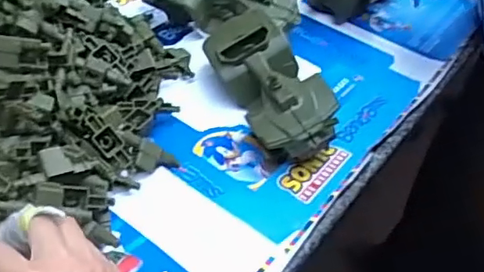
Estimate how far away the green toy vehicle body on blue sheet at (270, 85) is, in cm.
53.2
